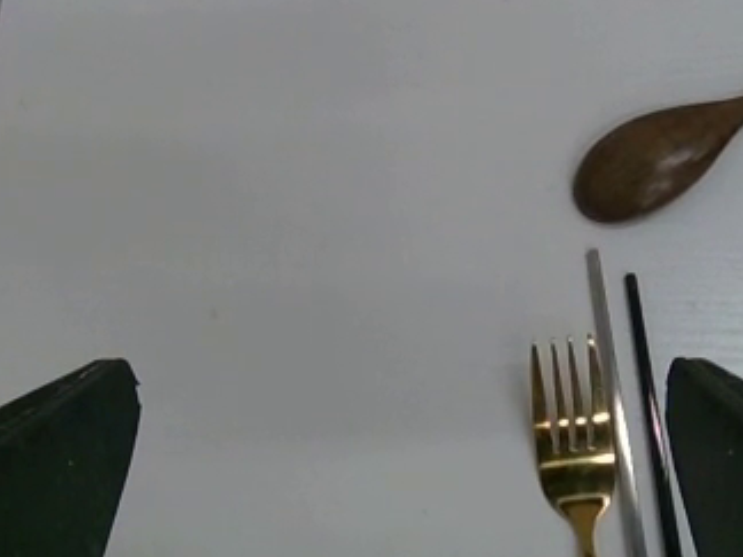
With pixel columns counted from the left edge, is the centre column minus the brown wooden spoon @ (643, 166)'s column negative or positive?
negative
Sweeping your eyes across from the right edge, would the brown wooden spoon @ (643, 166) be seen before or after the midpoint?
before
